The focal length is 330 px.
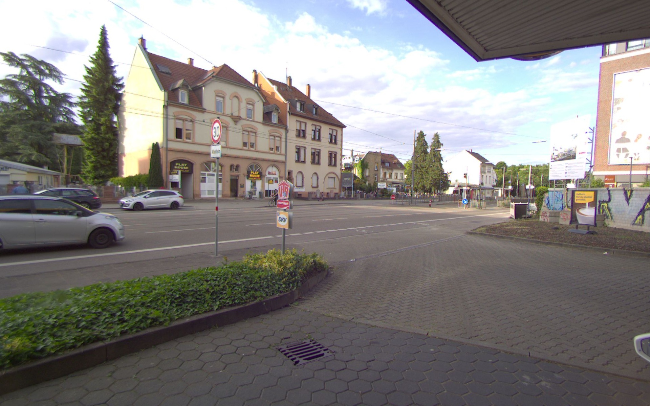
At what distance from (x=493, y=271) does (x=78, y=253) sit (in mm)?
9751

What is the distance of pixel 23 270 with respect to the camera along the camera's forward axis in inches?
267

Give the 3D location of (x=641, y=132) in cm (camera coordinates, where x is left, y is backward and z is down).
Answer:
(-2869, -3051, -641)

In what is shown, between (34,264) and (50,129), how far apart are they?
7182 cm

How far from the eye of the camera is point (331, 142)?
51951 mm

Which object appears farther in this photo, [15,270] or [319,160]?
[319,160]

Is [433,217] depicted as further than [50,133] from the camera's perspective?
No

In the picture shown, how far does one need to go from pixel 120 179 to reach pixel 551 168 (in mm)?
39355

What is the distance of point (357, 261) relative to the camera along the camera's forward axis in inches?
323

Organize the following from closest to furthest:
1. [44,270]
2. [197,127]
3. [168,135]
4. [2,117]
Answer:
[44,270]
[168,135]
[197,127]
[2,117]

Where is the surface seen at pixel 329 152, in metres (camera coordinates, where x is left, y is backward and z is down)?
(-0.31, -52.00, -7.97)

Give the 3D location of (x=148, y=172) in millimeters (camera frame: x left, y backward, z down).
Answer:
(16933, -31509, -2989)

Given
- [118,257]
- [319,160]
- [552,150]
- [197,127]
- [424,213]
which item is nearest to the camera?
[118,257]

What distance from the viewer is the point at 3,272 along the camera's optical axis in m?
6.59

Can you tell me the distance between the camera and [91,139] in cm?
3861

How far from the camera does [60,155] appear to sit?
2435 inches

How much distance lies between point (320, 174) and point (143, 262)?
43617 mm

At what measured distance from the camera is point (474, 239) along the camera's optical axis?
11621 millimetres

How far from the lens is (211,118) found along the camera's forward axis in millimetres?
8351

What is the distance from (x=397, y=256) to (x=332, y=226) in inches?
272

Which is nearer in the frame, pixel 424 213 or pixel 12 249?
pixel 12 249

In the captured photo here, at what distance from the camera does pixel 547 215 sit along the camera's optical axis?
1867cm

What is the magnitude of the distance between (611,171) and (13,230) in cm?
4262
